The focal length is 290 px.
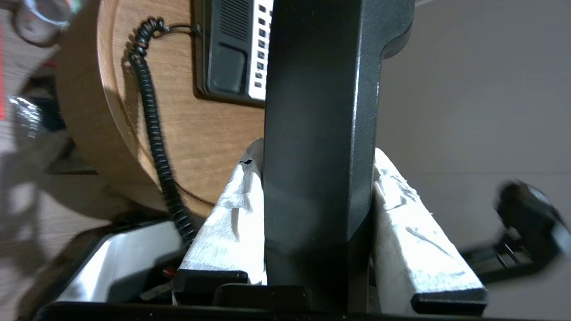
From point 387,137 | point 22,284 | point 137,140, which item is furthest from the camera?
point 387,137

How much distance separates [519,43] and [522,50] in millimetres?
20

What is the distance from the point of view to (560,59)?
70.7 centimetres

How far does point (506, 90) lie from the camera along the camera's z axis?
0.765m

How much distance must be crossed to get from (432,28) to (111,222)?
1103 millimetres

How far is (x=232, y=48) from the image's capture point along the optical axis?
0.369 metres

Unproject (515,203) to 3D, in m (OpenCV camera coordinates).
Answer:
(0.182, 0.030, 0.225)

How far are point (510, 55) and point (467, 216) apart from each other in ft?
1.497

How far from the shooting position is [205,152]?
380 millimetres

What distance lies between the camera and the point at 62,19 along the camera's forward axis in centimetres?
61.5

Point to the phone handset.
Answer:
(318, 111)

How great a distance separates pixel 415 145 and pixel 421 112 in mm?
106

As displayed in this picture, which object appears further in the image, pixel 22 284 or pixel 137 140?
pixel 22 284

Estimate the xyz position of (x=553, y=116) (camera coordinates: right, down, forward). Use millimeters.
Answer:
(682, -124, 720)

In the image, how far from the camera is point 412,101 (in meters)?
0.901

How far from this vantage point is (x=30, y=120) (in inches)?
26.93

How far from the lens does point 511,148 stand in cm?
76.2

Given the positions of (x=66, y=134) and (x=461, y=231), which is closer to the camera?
(x=66, y=134)
